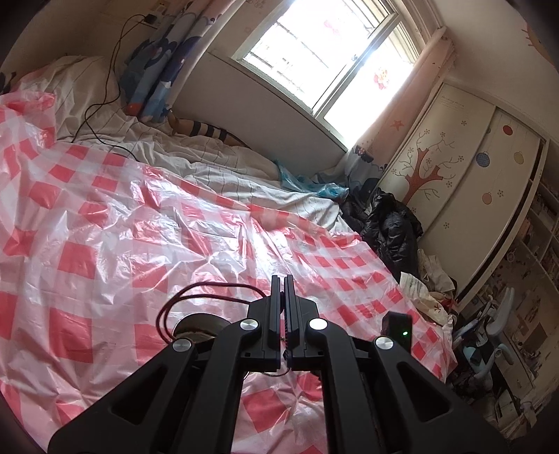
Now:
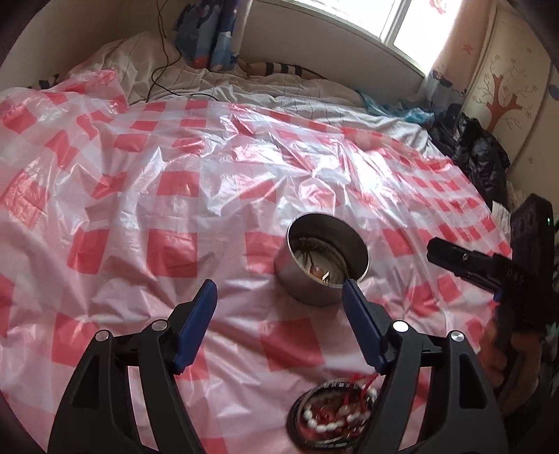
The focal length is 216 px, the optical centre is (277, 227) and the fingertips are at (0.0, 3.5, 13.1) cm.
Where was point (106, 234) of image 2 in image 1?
[14, 301]
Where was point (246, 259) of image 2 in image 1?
[136, 351]
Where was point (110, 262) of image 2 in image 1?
[19, 334]
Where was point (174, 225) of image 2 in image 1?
[71, 307]
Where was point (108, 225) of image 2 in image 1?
[16, 292]
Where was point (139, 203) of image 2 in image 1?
[42, 275]
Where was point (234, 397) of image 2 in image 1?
out of view
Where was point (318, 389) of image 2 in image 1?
out of view
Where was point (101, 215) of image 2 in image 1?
[11, 277]
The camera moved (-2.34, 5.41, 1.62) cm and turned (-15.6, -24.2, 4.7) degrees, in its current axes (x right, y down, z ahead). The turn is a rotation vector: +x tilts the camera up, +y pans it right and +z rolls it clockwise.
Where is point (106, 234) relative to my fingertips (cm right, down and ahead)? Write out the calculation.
Match in image 1: (14, 301)
Lens distortion: too large to triangulate
Estimated depth ≈ 18.5 cm
Right of the camera ≈ -19.2 cm
Down from the camera ≈ 0.7 cm
From the fingertips = (right, down, depth) - fingertips = (-19.2, 0.7, 18.5) - (0.0, 3.5, 13.1) = (-19.2, -2.8, 5.4) cm
Would closing now pinch that exact spot? no
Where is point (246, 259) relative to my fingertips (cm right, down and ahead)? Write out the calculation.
Match in image 1: (136, 351)
Lens distortion: too large to triangulate
Estimated depth ≈ 23.2 cm
Right of the camera = (x - centre x) · depth / focal length = (246 - 277) · 23.2 / 216 = -3.3 cm
Down from the camera = (y - centre y) · depth / focal length = (259 - 227) · 23.2 / 216 = 3.4 cm
From the fingertips = (right, down, depth) - fingertips = (-3.3, 3.4, 23.2) - (0.0, 3.5, 13.1) = (-3.3, -0.1, 10.1) cm
Would closing now pinch that exact spot? no
